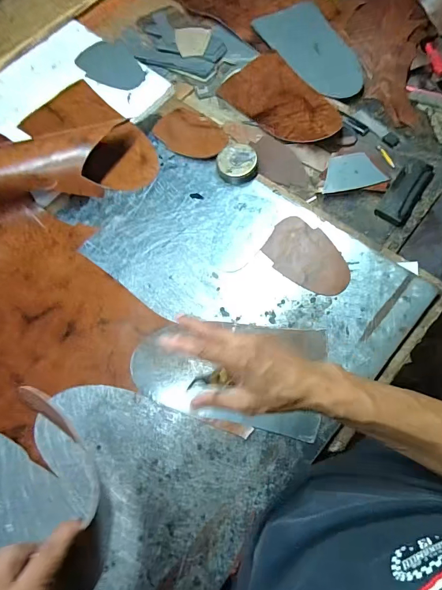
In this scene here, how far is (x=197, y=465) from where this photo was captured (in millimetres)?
507

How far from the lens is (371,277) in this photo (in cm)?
56.5

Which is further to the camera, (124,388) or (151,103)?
(151,103)

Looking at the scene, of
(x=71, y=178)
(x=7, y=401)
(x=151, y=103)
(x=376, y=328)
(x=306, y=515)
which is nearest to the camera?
(x=306, y=515)

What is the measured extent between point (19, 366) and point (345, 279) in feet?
1.782

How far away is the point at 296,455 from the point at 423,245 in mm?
999

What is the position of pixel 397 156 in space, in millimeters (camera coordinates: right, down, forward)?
(349, -271, 694)

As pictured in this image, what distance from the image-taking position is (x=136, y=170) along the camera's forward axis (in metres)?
0.746

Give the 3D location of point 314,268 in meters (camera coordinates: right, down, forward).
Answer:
(0.158, -0.043, 0.595)

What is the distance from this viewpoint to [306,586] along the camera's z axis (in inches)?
10.62

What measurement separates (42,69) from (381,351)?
89.0 centimetres

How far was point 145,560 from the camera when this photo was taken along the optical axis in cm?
47.0

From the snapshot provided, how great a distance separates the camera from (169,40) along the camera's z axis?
89.8cm

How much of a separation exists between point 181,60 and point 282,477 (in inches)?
34.75

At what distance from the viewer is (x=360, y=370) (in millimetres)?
517

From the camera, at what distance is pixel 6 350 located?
2.041 feet

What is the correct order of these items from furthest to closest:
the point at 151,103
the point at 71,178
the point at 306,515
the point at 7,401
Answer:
1. the point at 151,103
2. the point at 71,178
3. the point at 7,401
4. the point at 306,515

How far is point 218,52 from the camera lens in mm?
862

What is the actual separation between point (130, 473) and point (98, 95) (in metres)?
0.725

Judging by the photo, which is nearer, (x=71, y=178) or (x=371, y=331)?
(x=371, y=331)

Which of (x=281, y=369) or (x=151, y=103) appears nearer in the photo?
(x=281, y=369)

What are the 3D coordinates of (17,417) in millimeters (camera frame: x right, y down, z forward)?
(-305, 188, 573)

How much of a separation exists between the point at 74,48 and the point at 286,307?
0.747 m
